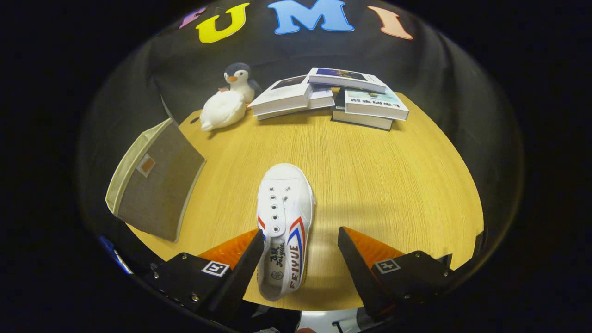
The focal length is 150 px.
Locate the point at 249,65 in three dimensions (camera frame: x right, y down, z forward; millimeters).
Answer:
(-249, -602, 536)

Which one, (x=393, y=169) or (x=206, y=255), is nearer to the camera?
(x=206, y=255)

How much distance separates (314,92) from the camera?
0.387 metres

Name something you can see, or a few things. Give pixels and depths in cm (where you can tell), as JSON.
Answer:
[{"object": "plush penguin", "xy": [231, 99], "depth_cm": 39.8}, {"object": "white shoe", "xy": [284, 222]}, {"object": "desk", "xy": [393, 185], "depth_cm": 24.3}, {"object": "storage box", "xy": [155, 185]}]

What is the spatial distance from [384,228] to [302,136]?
0.941 feet

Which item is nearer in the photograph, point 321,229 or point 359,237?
point 359,237

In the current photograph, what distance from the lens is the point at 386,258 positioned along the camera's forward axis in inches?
3.08

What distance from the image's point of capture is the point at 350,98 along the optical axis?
32.9cm

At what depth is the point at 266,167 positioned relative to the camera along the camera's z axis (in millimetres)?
319

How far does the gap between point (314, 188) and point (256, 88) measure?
1.517ft

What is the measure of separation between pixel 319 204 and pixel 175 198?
0.317 m

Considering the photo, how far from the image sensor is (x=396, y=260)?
6.6cm

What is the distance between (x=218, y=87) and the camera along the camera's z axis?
0.625 meters

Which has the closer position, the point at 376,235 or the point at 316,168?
the point at 376,235

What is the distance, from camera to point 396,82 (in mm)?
495

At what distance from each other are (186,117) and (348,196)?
1.135 metres

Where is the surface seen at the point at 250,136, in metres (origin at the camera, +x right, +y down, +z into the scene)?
(-0.138, -0.114, 0.397)

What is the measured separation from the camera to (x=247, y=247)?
105 mm
